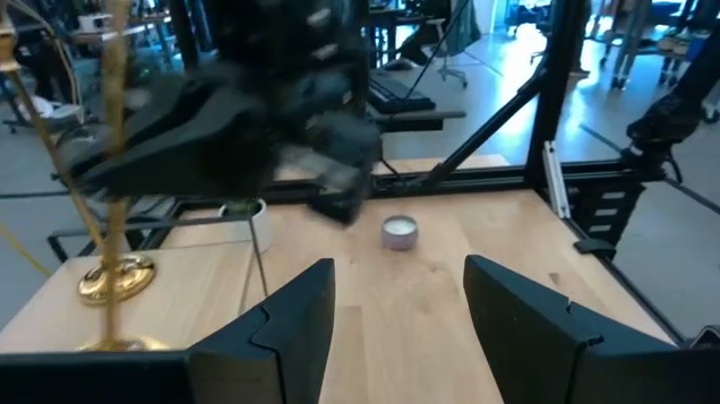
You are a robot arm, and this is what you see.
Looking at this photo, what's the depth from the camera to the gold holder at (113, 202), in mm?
The camera is 157 mm from the gold holder at (113, 202).
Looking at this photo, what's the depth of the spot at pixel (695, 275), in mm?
The camera is 1699 mm from the spot at pixel (695, 275).
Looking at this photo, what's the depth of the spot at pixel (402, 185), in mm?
The camera is 761 mm from the spot at pixel (402, 185).
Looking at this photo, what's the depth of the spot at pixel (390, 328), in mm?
The camera is 473 mm from the spot at pixel (390, 328).
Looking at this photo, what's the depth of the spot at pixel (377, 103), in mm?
The camera is 1010 mm from the spot at pixel (377, 103).
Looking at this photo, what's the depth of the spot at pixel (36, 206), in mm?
The camera is 2489 mm from the spot at pixel (36, 206).
